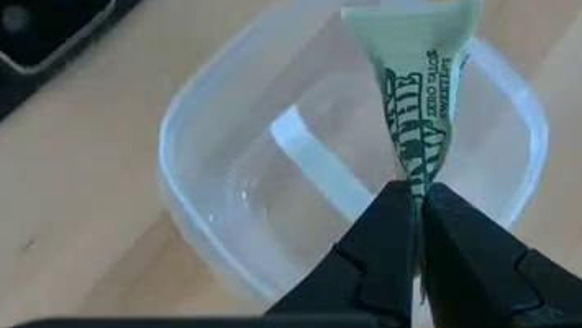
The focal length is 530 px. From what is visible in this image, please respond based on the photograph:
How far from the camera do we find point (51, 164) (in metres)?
0.199

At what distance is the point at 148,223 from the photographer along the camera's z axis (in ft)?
0.618

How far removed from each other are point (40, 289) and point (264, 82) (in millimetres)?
98

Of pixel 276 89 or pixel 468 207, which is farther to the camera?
pixel 276 89

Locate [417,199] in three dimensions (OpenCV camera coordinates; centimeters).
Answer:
(2.3, 0.6, 9.7)

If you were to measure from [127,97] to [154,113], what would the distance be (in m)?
0.013

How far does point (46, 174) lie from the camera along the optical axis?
0.198m

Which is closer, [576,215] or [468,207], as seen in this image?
[468,207]

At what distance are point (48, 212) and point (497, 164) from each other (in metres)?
0.153

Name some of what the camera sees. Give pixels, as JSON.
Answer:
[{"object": "clear bin", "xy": [225, 182]}]

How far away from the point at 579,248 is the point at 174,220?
135mm

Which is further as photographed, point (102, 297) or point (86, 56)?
point (86, 56)

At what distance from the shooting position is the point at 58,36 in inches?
7.68

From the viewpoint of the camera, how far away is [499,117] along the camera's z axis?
7.36 inches

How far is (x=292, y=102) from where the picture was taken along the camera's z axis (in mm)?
196

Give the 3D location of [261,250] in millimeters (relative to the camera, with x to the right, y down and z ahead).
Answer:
(-9, 28, 181)

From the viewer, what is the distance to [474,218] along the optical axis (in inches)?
3.32

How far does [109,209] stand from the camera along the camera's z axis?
0.629ft
